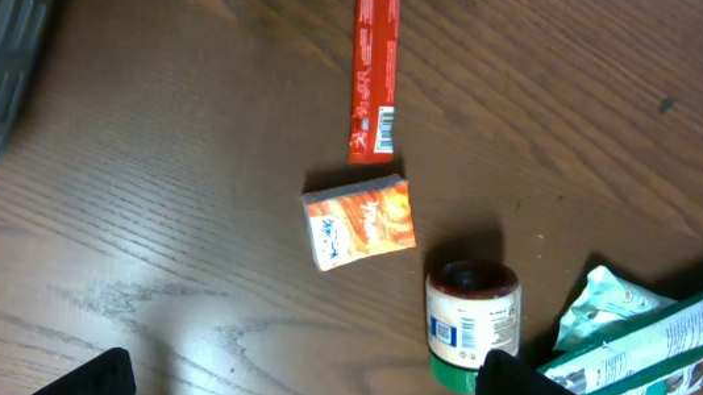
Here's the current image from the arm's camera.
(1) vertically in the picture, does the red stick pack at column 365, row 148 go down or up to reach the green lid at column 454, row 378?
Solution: down
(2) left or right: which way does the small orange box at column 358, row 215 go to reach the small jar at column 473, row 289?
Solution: right
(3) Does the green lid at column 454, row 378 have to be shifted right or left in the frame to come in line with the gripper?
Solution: left
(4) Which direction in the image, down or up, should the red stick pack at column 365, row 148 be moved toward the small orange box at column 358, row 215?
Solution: down
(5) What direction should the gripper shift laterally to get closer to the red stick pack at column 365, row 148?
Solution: right
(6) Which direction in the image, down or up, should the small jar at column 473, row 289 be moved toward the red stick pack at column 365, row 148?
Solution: up
